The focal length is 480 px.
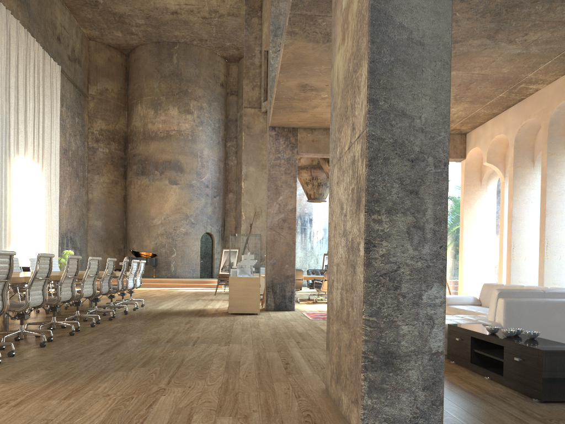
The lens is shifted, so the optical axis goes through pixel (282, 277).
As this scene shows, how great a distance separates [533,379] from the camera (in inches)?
134

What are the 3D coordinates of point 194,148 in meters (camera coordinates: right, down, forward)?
(-4.26, -6.25, 23.45)

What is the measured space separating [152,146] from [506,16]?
20.0 meters

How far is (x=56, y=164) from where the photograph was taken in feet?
61.6

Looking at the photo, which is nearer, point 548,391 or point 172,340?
point 548,391

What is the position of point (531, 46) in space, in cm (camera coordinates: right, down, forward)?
(326, -302, 634)

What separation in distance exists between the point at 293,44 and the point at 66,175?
55.0ft

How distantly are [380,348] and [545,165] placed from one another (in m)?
6.64

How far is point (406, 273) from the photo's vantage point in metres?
2.54

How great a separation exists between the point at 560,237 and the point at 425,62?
634 centimetres

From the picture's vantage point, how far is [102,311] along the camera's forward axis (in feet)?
26.3

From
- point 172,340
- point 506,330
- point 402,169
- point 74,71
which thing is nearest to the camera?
point 402,169

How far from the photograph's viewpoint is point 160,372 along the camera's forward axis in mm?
4117

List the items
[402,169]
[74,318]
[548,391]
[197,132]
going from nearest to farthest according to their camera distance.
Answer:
[402,169]
[548,391]
[74,318]
[197,132]

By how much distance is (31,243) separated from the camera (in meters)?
16.7

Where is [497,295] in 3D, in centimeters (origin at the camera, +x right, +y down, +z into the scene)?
(228, 19, 514)

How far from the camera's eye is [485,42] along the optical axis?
20.5ft

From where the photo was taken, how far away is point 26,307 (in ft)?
16.8

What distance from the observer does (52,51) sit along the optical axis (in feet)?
61.4

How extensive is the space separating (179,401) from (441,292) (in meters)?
1.83

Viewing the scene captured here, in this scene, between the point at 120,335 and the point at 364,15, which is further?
the point at 120,335

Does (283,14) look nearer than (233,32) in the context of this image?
Yes

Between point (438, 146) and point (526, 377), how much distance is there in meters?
1.95
